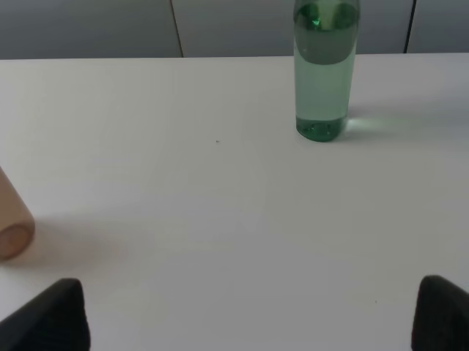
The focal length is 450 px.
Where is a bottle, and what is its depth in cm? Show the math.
Position in the image: (324, 73)
Edges: (294, 70), (352, 70)
Size in the image = 352 - 294 = 58 px
Physical size ≈ 5.7 cm
Distance from the camera = focal length * physical size / size in the image = 450 * 5.7 / 58 = 44.2 cm
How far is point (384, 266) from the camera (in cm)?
37.5
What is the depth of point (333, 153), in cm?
47.1
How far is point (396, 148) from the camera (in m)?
0.472
